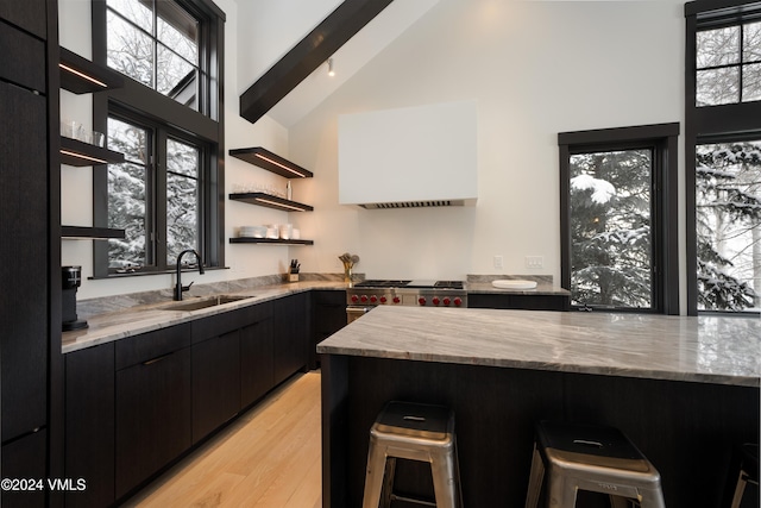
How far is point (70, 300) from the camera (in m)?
1.550
